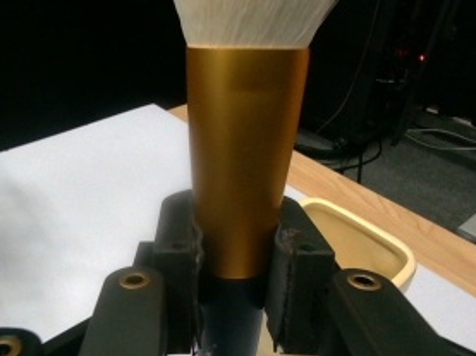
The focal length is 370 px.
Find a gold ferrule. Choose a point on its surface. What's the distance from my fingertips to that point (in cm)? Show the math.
Where the fingertips would meet: pixel (219, 227), depth ≈ 11.2 cm
Gold ferrule: pixel (244, 81), depth ≈ 6.5 cm
Ahead = object depth - fingertip depth = 6.5 - 11.2 = -4.7 cm
Right of the fingertips ≈ 0.1 cm
Down from the fingertips ≈ -2.8 cm
Straight-line distance = √(ahead² + right² + down²) = √((-4.7)² + 0.1² + (-2.8)²) = 5.5 cm
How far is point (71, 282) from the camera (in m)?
0.344
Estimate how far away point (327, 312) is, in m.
0.072
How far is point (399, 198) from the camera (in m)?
1.462
